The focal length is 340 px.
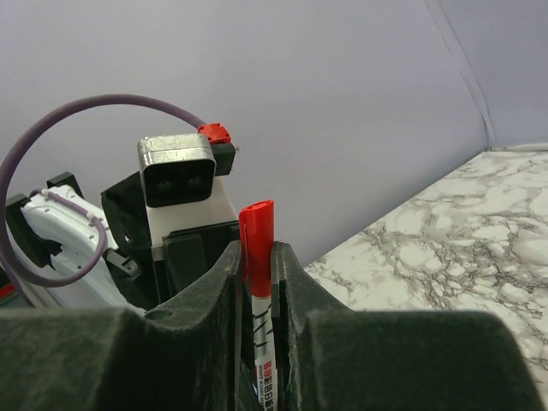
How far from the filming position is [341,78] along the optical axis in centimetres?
73.4

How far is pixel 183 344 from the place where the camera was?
4.6 centimetres

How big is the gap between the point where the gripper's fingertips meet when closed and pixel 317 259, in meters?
0.637

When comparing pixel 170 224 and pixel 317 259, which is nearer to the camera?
pixel 170 224

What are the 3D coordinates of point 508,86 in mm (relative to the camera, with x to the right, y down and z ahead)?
(492, -256, 704)

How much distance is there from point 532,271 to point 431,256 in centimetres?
15.0

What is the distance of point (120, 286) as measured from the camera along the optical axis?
1.084ft

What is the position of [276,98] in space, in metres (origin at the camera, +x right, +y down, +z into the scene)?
(0.003, -0.231, 0.714)

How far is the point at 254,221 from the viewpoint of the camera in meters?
0.139

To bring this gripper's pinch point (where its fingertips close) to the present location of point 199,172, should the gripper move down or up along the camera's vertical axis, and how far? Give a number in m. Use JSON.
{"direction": "up", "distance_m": 0.039}

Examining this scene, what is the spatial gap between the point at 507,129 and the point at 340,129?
1.278 ft

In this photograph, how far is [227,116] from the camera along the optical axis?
0.700 metres

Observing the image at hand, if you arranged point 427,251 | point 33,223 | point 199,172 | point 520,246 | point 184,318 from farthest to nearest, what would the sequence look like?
point 427,251
point 520,246
point 33,223
point 199,172
point 184,318

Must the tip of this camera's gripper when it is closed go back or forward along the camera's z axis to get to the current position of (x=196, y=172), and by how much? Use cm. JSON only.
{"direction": "forward", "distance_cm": 5.1}

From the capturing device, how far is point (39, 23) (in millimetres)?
606

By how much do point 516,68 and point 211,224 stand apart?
0.745 meters

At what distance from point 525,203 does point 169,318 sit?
2.121 ft

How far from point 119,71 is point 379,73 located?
54.5 centimetres

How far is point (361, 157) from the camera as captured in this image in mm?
776

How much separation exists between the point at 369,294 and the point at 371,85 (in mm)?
465

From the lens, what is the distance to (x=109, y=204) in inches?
10.60

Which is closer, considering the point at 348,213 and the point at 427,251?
the point at 427,251

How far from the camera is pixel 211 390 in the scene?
65 millimetres

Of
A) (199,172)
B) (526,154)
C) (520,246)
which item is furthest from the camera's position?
(526,154)

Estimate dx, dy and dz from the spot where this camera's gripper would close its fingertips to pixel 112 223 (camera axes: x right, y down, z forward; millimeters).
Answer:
(-128, -5, 128)

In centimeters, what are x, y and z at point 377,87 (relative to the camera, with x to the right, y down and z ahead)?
(22.8, -26.8, 75.3)
